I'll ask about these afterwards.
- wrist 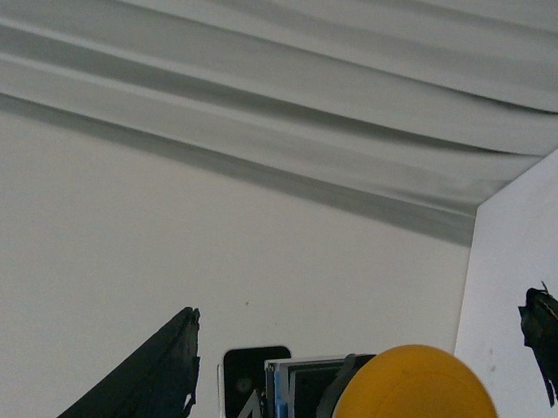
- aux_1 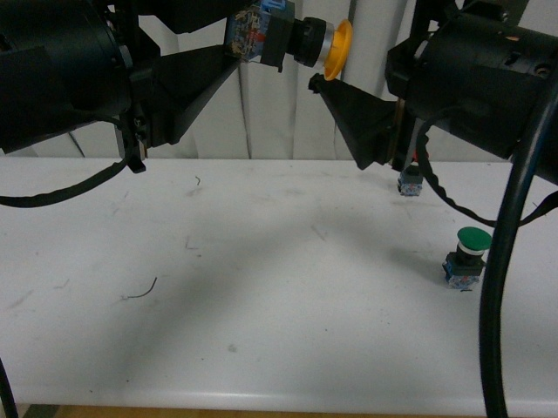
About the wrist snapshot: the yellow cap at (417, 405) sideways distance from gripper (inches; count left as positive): -0.5
